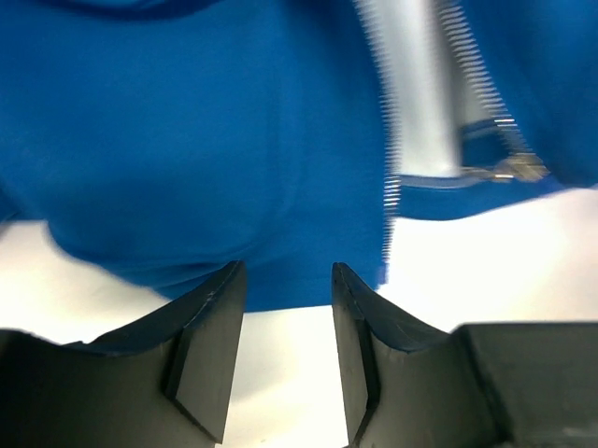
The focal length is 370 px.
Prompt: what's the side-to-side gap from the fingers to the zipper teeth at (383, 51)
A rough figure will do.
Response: Just about 5 cm right.

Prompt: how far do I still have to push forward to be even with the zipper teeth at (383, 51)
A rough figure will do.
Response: About 9 cm, forward only.

